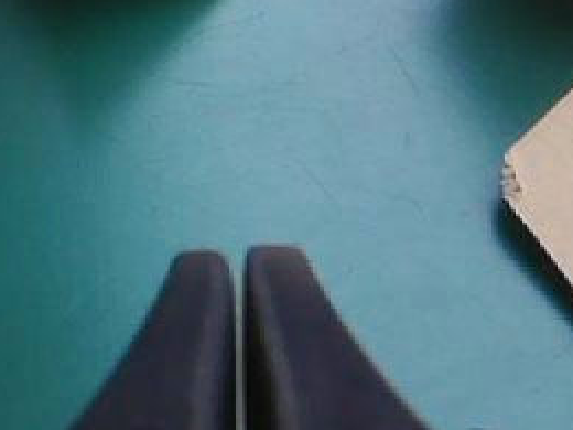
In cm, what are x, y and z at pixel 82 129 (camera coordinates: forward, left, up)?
(35.0, 6.6, 2.7)

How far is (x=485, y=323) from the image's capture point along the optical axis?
1.000ft

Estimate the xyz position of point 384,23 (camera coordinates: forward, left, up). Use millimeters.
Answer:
(379, -35, 67)

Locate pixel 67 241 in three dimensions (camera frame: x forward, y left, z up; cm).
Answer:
(32.3, 6.5, -0.8)

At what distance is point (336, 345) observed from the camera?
9.7cm

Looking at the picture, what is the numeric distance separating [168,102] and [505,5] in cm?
12.5

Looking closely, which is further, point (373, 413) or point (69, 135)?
point (69, 135)

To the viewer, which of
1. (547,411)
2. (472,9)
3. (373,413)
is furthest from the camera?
(472,9)

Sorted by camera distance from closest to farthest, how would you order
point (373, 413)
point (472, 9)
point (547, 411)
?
point (373, 413), point (547, 411), point (472, 9)

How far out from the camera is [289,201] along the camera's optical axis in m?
0.331

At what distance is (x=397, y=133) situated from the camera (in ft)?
1.138

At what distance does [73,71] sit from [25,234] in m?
0.069

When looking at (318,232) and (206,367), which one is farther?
(318,232)

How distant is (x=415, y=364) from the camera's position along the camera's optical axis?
0.976ft

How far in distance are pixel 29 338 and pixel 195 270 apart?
203 millimetres

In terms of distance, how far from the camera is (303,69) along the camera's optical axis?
0.365 meters

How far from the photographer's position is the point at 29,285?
0.313 metres

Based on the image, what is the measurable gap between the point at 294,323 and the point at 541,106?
0.884 ft

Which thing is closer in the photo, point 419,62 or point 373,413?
point 373,413

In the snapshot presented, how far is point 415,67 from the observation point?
36.5 centimetres

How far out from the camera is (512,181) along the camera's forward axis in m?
0.334

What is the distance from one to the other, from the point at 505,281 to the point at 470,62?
87 mm

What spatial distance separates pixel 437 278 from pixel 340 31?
105mm
